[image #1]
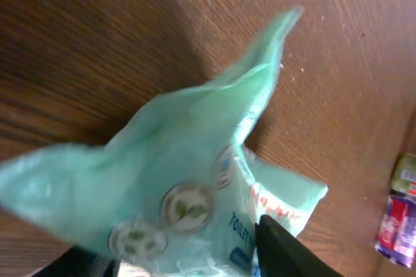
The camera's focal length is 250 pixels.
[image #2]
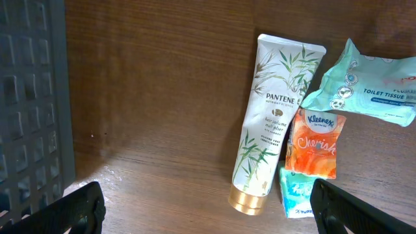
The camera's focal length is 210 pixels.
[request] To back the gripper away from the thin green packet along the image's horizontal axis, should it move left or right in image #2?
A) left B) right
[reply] A
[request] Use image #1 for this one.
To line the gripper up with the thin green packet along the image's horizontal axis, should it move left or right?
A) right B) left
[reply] B
